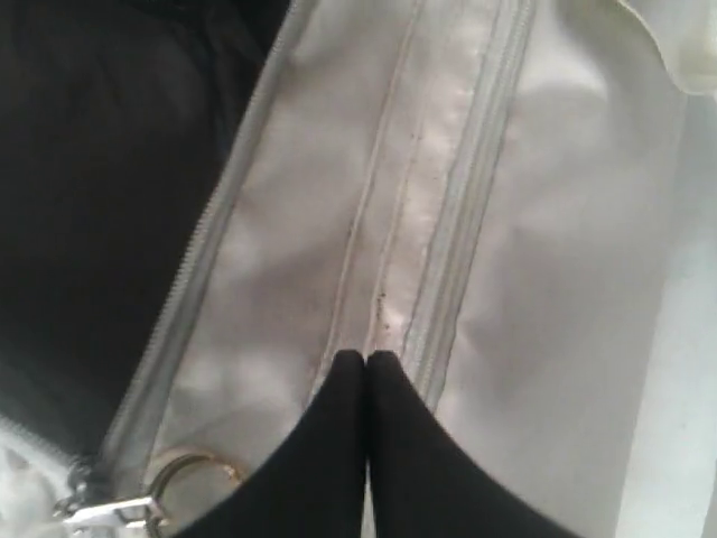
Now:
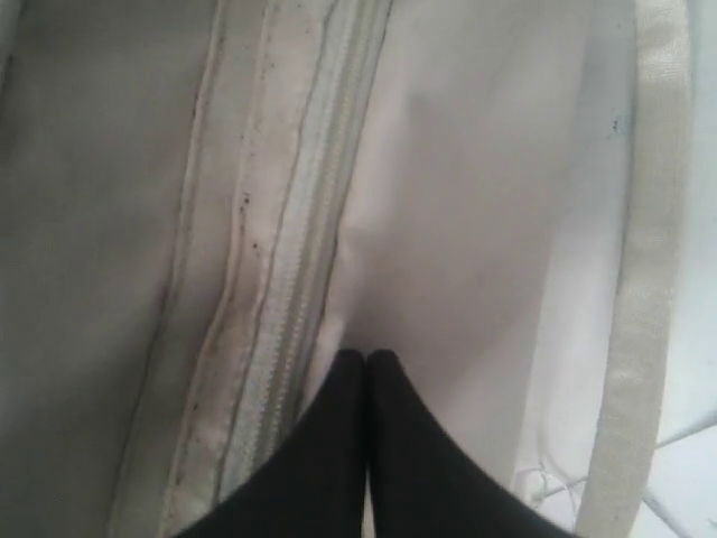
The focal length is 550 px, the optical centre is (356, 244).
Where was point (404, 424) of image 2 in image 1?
on the gripper
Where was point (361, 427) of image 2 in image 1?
on the gripper
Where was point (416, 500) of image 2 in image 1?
on the gripper
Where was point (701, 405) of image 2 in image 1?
out of view
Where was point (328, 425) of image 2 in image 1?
on the gripper
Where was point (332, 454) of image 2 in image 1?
on the gripper
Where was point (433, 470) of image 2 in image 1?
on the gripper
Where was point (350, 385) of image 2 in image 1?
on the gripper
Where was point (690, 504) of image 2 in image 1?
out of view
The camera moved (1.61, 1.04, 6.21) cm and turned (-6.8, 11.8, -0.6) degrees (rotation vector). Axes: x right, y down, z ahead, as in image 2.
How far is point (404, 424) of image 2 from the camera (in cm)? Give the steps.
Same point in image 1: it moves with the camera, so can't triangulate
Depth by eye ~ 8.6 cm
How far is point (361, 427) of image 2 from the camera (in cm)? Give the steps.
Same point in image 1: it moves with the camera, so can't triangulate
Depth by eye ~ 9.0 cm
